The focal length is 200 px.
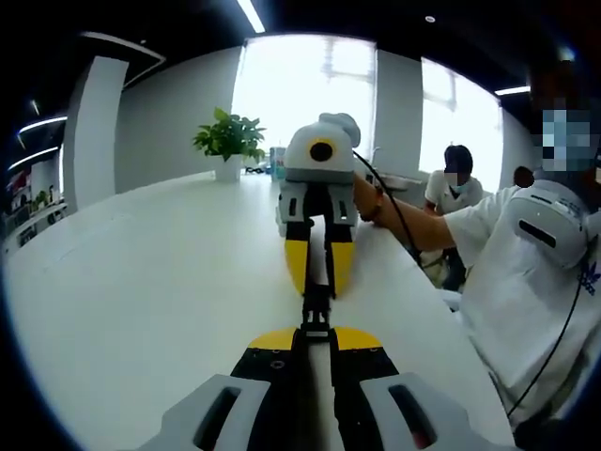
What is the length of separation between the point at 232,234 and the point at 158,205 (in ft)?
1.159

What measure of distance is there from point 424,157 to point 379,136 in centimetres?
68.6

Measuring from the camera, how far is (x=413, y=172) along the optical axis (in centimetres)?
218.7

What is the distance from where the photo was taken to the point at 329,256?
0.594 ft

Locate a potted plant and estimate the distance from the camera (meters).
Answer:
(226, 141), 0.776 meters

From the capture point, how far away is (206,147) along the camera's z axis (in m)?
0.826

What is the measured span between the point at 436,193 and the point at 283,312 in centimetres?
129.0

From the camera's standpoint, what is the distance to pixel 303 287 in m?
0.159

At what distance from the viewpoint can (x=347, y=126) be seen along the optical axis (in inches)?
7.95

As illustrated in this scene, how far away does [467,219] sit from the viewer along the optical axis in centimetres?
29.5

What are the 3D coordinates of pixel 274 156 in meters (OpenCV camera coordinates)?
(-0.151, -0.344, 0.804)

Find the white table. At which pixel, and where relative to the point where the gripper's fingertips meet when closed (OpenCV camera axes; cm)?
(161, 283), offset (-14.4, -0.4, 2.8)

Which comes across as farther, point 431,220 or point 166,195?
point 166,195

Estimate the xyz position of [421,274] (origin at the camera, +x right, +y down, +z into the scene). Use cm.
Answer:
(13.4, 4.6, 20.8)

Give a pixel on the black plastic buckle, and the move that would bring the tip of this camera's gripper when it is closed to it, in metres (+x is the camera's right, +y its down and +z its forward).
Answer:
(315, 305), offset (0.008, 0.003, 0.022)

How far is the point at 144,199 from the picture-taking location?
503mm

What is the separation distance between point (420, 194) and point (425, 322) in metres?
2.452

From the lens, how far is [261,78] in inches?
74.01

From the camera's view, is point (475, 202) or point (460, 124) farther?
point (460, 124)

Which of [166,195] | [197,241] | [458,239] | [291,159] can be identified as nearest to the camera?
[291,159]
